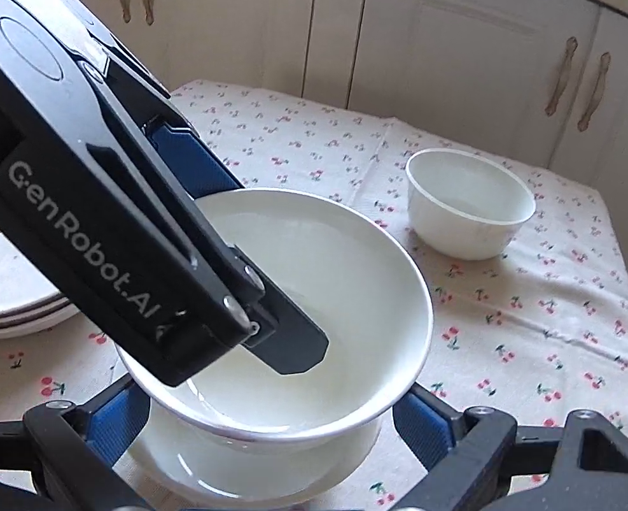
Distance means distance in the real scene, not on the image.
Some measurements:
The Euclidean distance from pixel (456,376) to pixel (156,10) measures 89.5 centimetres.
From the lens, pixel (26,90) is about 5.9 centimetres away.
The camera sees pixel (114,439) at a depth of 10.1 centimetres.
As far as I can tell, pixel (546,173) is 52.5 centimetres from the camera.
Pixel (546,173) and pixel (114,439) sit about 55.9 centimetres from each other.
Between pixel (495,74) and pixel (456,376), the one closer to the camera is pixel (456,376).
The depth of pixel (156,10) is 83.3 centimetres.
